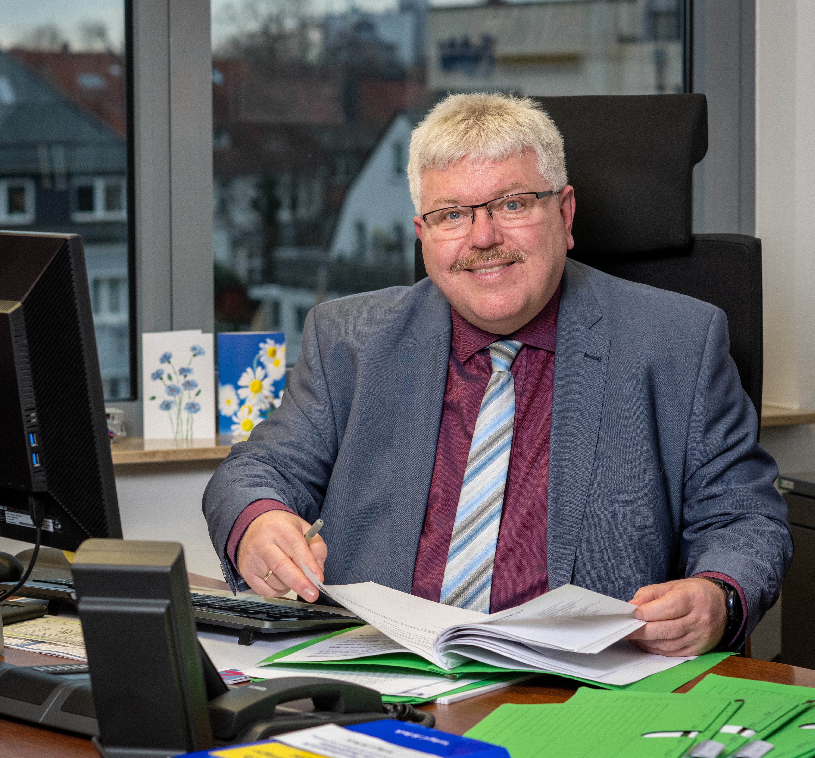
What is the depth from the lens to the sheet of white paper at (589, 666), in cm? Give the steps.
Opposite edges: (464, 655), (690, 657)
True size across the line of sight ≈ 20.9 cm
Apparent size = √((690 − 464)² + (657 − 655)²) = 226 px
Focal length ≈ 2570 px
Distance = focal length × true size ÷ apparent size = 2570 × 20.9 ÷ 226 = 237.7 cm
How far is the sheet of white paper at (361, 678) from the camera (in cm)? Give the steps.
Opposite edges: (242, 670), (456, 687)
True size across the line of sight ≈ 19.8 cm
Apparent size = √((456 − 242)² + (687 − 670)²) = 215 px
Distance = focal length × true size ÷ apparent size = 2570 × 19.8 ÷ 215 = 236.7 cm
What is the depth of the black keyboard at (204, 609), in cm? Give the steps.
Opposite edges: (34, 582), (336, 628)
True size across the line of sight ≈ 29.6 cm
Apparent size = √((336 − 34)² + (628 − 582)²) = 305 px
Distance = focal length × true size ÷ apparent size = 2570 × 29.6 ÷ 305 = 249.4 cm
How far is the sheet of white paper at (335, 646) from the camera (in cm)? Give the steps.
Opposite edges: (278, 661), (402, 645)
True size across the line of sight ≈ 11.7 cm
Apparent size = √((402 − 278)² + (661 − 645)²) = 125 px
Distance = focal length × true size ÷ apparent size = 2570 × 11.7 ÷ 125 = 240.6 cm
